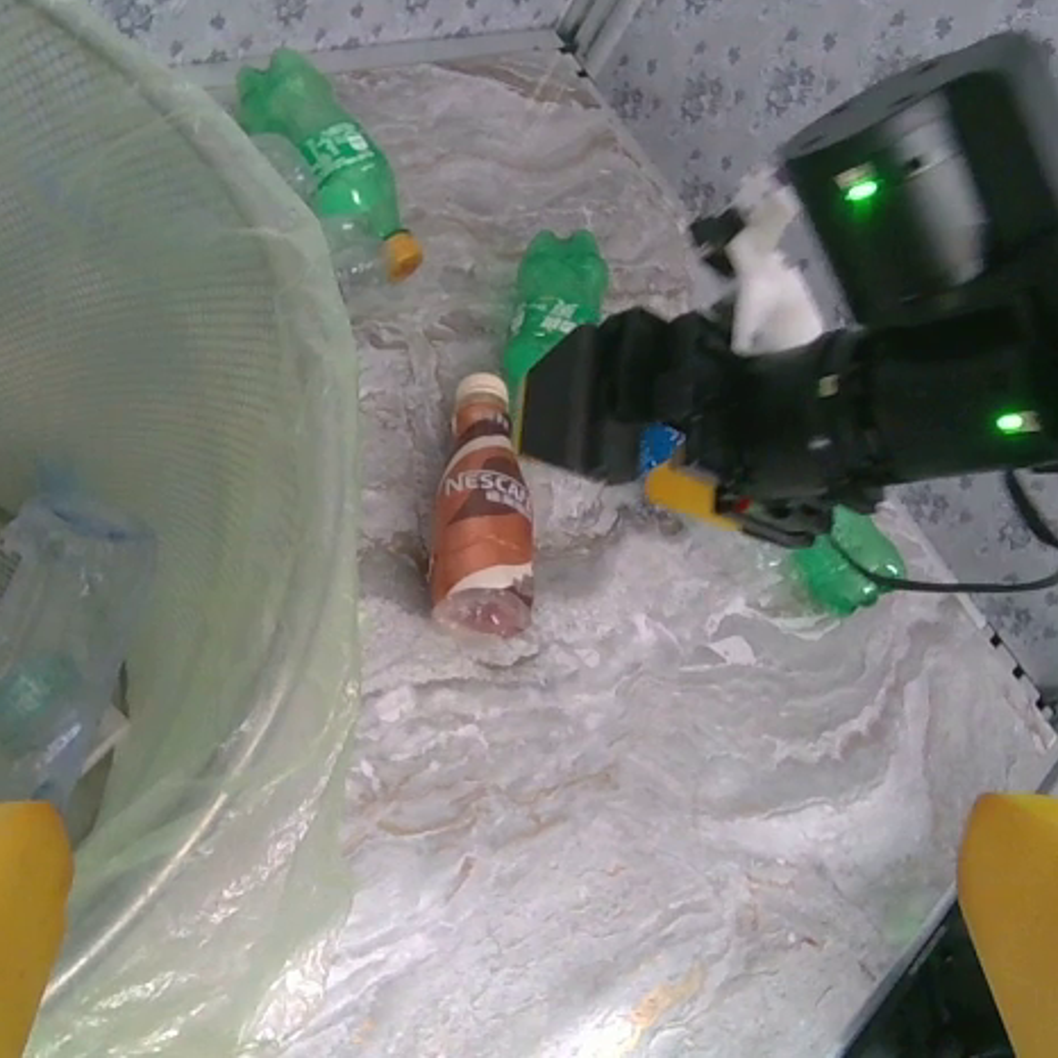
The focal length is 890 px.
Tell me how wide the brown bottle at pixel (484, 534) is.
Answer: 0.053 meters
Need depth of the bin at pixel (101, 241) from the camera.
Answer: 0.244 meters
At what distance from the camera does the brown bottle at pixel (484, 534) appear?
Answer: 0.465 meters
